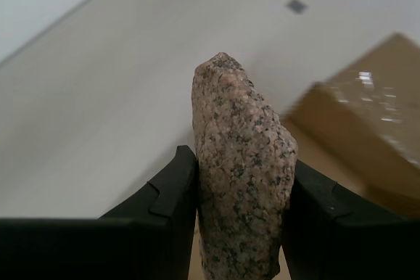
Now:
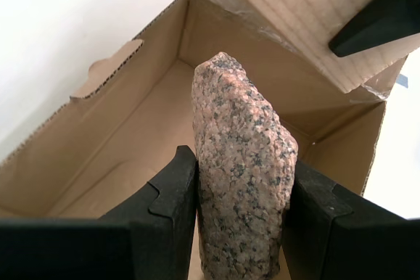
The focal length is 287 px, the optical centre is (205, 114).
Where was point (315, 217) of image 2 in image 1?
on the gripper
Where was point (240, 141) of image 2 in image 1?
moved
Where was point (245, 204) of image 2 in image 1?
moved
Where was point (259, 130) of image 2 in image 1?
moved
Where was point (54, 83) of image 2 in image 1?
[183, 121]
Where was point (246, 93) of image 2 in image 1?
moved
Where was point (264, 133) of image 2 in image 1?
moved
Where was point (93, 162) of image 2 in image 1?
hidden
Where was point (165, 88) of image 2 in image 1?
hidden
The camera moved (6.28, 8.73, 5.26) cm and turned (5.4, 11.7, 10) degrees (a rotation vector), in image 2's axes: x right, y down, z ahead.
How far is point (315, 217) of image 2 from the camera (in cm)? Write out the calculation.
In image 1: it moves with the camera, so can't triangulate
Estimated depth: about 6.5 cm
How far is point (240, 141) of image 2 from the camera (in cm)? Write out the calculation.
In image 1: it moved, so can't triangulate
Estimated depth: about 7.7 cm
